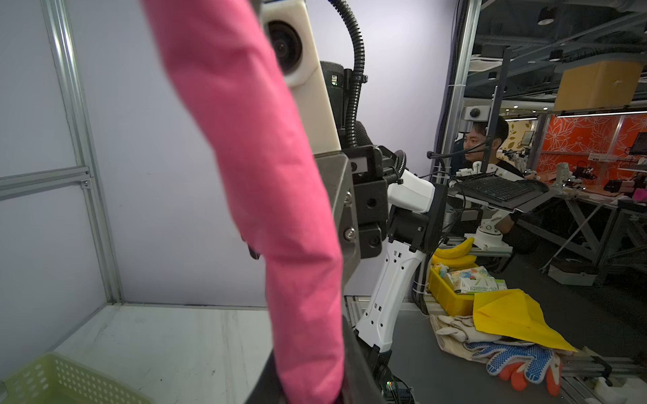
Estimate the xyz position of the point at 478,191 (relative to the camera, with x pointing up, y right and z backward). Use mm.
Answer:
(20, 431, -605)

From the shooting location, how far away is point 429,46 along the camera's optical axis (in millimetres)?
598

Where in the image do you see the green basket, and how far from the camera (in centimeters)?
(63,381), 45.8 centimeters

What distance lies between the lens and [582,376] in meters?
0.560

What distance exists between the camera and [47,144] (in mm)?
546

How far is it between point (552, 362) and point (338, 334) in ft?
2.616

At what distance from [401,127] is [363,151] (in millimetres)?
563

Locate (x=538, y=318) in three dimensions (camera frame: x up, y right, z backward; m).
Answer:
(-0.314, 0.623, -0.637)

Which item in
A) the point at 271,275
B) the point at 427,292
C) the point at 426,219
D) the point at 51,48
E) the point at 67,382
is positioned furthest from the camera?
the point at 427,292

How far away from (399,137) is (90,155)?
0.864 meters

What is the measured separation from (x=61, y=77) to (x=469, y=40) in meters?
1.026

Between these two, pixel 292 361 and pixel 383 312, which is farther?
pixel 383 312

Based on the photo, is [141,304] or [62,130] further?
[141,304]

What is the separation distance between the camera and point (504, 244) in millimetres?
1127

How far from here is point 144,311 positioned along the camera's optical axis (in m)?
0.686

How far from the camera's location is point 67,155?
0.592 meters

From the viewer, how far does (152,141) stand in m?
0.632

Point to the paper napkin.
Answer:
[266, 175]

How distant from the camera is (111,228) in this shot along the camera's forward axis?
69.4 centimetres
